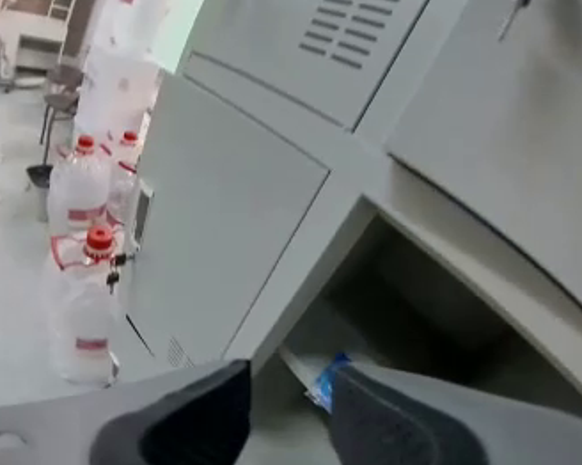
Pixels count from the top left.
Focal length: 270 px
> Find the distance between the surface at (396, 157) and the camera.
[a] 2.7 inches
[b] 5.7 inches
b
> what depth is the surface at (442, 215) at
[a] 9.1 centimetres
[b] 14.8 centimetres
b
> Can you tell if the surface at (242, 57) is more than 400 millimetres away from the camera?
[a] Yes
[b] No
b
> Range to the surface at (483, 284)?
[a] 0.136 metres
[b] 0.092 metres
a
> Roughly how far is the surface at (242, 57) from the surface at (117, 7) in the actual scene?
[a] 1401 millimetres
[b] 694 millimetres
a
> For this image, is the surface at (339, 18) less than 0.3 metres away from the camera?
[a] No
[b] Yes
b
